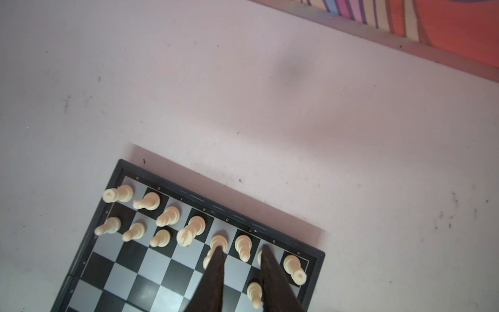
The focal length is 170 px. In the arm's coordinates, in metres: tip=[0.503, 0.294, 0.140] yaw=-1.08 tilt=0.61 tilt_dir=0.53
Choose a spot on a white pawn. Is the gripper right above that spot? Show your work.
White pawn: at (111, 225)
Going straight down, the gripper lands at: (241, 218)
Error right in the picture ≈ -0.137 m
Error up in the picture ≈ -0.005 m
Picture right, in the arm's axes = (cos(yaw), sin(yaw)) = (cos(-1.08), sin(-1.08)) = (0.471, -0.882)
Picture up, in the arm's axes = (-sin(yaw), cos(yaw)) = (0.882, 0.471)
Move = error right · picture right + error up · picture up = -0.137 · (0.471, -0.882) + (-0.005) · (0.882, 0.471) = (-0.069, 0.118) m
New position = tip + move = (0.503, 0.294) + (-0.069, 0.118) = (0.434, 0.412) m
Distance to move = √((-0.069)² + 0.118²) = 0.137 m
Lined up (within 0.02 m)? 0.137 ≥ 0.02, so no
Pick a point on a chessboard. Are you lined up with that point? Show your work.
Chessboard: at (123, 276)
Going straight down, the gripper lands at: (241, 218)
Error right in the picture ≈ -0.127 m
Error up in the picture ≈ -0.057 m
Picture right, in the arm's axes = (cos(yaw), sin(yaw)) = (cos(-1.08), sin(-1.08)) = (0.471, -0.882)
Picture up, in the arm's axes = (-sin(yaw), cos(yaw)) = (0.882, 0.471)
Move = error right · picture right + error up · picture up = -0.127 · (0.471, -0.882) + (-0.057) · (0.882, 0.471) = (-0.110, 0.085) m
New position = tip + move = (0.503, 0.294) + (-0.110, 0.085) = (0.393, 0.379) m
Distance to move = √((-0.110)² + 0.085²) = 0.139 m
Lined up (within 0.02 m)? 0.139 ≥ 0.02, so no
